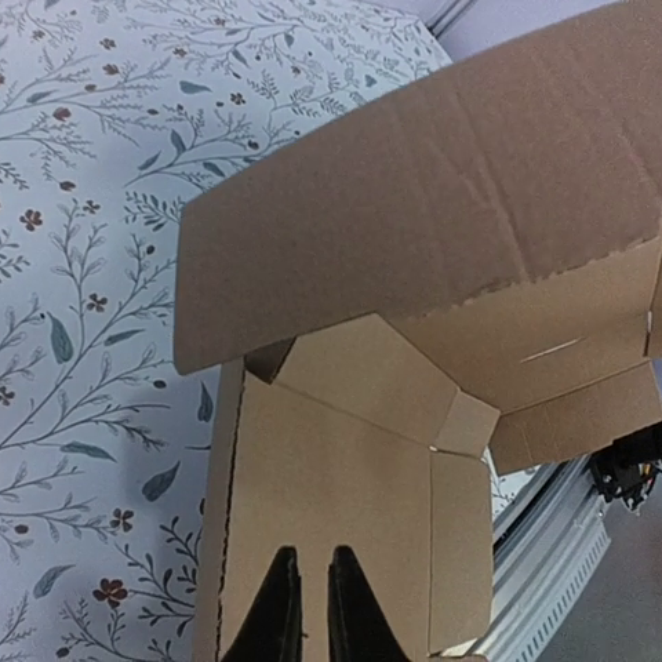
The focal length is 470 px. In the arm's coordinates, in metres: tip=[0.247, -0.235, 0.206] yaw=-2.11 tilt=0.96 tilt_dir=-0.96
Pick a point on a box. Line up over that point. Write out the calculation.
Box: at (479, 248)
Going straight down, the gripper lands at: (144, 527)
Error right in the picture ≈ 0.015 m
Error up in the picture ≈ 0.063 m
Picture right, in the arm's axes = (cos(yaw), sin(yaw)) = (cos(-2.11), sin(-2.11)) = (-0.513, -0.858)
Picture up, in the arm's axes = (-sin(yaw), cos(yaw)) = (0.858, -0.513)
Move = error right × picture right + error up × picture up = 0.015 × (-0.513, -0.858) + 0.063 × (0.858, -0.513) = (0.046, -0.045) m
New position = tip + move = (0.247, -0.235) + (0.046, -0.045) = (0.293, -0.280) m
Length of the move = √(0.046² + (-0.045)²) = 0.064 m
Lined up to begin with (within 0.02 m)? 0.064 ≥ 0.02, so no
